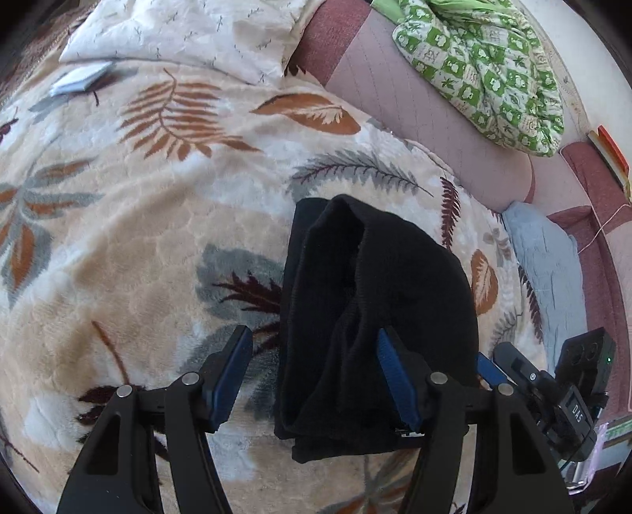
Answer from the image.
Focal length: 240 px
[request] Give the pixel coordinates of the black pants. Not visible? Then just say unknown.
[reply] [375, 308]
